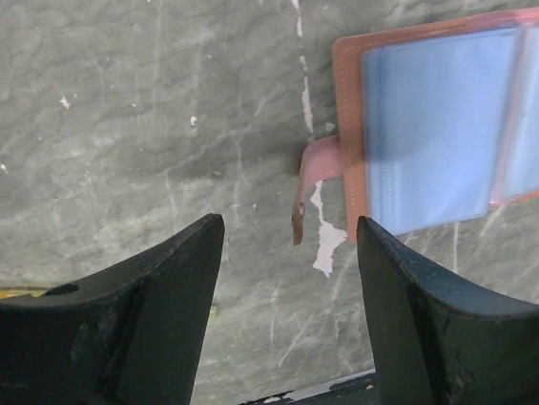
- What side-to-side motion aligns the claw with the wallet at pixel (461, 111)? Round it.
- Roughly 7 centimetres right for the wallet at pixel (461, 111).
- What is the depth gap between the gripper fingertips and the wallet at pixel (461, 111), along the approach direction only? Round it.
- About 5 centimetres.
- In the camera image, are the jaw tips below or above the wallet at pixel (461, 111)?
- The jaw tips appear below the wallet at pixel (461, 111) in the camera image.
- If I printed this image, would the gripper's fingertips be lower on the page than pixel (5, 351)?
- No.
